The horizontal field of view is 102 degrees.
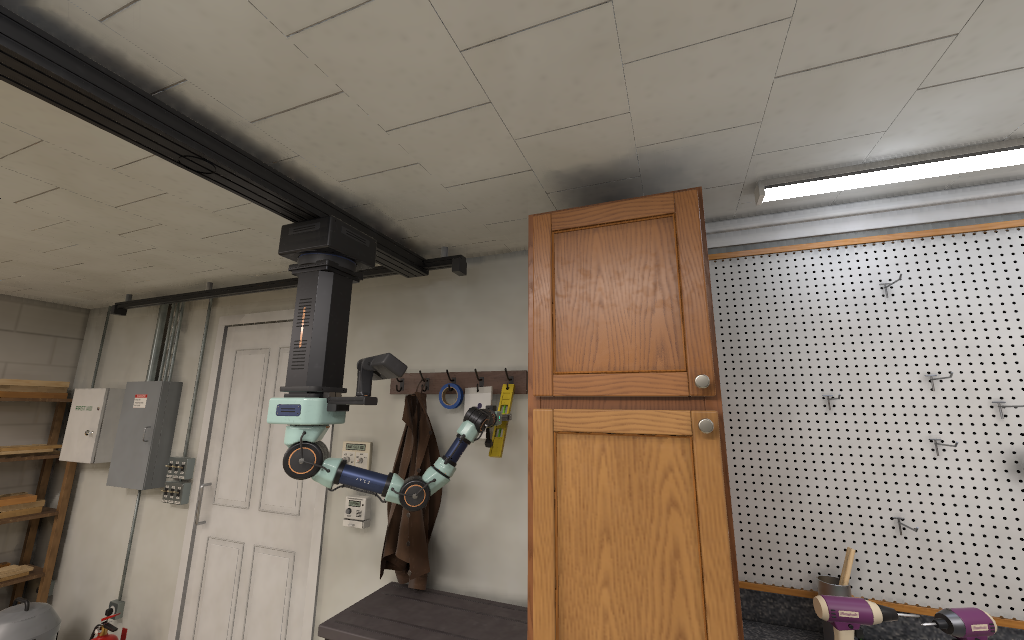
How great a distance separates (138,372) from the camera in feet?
9.156

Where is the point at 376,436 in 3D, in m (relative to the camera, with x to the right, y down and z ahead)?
(-0.653, 0.562, 1.996)

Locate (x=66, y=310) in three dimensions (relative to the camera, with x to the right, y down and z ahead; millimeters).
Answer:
(-3278, -70, 3046)

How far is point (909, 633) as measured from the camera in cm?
118.1

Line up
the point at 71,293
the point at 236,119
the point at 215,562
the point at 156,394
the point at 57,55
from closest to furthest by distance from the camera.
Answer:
the point at 57,55
the point at 236,119
the point at 215,562
the point at 156,394
the point at 71,293

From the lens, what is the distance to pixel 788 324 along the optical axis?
4.723ft

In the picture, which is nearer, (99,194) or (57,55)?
(57,55)

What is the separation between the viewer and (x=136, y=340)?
2872 millimetres

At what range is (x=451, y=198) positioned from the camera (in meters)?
1.440

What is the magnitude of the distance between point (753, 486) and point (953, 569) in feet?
1.685

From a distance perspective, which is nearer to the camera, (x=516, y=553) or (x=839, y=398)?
(x=839, y=398)

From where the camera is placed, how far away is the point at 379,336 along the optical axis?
6.919ft

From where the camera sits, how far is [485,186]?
53.55 inches

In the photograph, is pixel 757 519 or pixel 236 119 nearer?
pixel 236 119

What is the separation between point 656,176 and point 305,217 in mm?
1129

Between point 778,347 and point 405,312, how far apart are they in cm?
160.0

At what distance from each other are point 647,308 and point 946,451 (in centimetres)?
105.3

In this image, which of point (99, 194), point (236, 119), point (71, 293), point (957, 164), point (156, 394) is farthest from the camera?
point (71, 293)

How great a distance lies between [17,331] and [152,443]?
146.0 centimetres

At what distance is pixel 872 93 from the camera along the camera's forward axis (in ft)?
3.104

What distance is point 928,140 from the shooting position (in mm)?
1107

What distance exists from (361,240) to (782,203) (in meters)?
1.477

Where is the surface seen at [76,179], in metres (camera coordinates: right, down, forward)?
(-1.415, -0.456, 1.345)
